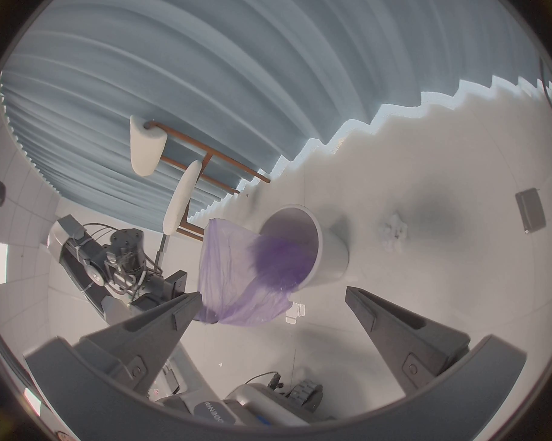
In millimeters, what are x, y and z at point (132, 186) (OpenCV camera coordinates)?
(-1421, -329, 1189)

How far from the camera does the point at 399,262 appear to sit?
1.212 ft

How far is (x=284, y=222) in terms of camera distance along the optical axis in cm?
47.6

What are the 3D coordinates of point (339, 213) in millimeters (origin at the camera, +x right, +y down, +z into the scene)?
(240, -27, 565)

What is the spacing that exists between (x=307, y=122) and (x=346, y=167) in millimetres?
254

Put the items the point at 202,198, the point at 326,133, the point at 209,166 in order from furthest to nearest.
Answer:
1. the point at 202,198
2. the point at 209,166
3. the point at 326,133

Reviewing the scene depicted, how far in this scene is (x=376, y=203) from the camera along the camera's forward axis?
473 millimetres

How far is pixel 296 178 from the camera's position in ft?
2.62

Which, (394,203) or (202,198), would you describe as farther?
(202,198)

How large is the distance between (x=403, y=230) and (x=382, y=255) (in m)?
0.10

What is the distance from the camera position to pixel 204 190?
119.6cm

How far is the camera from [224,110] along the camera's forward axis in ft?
1.74

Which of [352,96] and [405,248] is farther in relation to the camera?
[352,96]

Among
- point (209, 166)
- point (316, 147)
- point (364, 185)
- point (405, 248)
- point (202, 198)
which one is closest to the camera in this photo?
point (405, 248)

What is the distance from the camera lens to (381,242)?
415mm

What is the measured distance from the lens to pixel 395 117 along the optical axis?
48.4 cm

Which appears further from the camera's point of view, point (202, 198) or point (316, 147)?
point (202, 198)

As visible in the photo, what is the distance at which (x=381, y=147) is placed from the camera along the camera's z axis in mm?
511

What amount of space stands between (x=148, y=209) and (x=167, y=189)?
876 millimetres

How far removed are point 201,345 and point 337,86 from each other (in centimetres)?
170.9

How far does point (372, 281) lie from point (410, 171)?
0.38 meters

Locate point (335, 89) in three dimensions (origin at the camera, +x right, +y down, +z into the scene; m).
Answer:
(0.236, -0.516, 0.482)

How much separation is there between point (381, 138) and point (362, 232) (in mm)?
400
